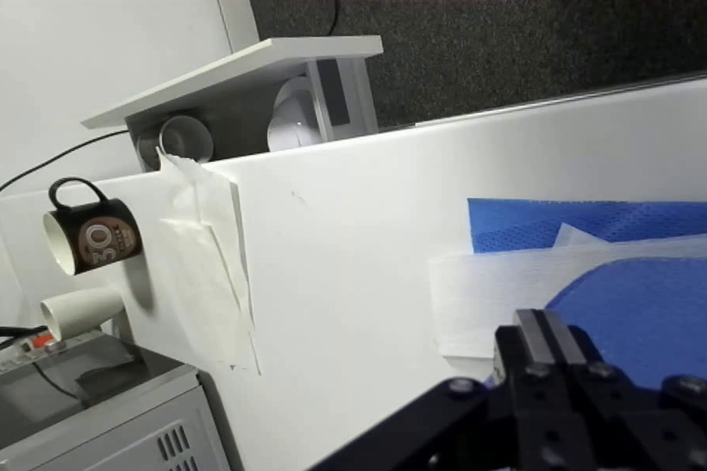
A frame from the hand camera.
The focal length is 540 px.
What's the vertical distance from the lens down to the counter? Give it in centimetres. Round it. 30 cm
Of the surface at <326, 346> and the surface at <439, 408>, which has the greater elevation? the surface at <439, 408>
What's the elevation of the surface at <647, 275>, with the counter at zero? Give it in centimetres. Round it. 3 cm
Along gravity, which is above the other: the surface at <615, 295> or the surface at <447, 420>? the surface at <447, 420>
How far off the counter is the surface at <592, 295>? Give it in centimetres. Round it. 4 cm
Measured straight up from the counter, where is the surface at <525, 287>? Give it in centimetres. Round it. 2 cm
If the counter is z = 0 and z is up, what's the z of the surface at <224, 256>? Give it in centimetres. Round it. 0 cm
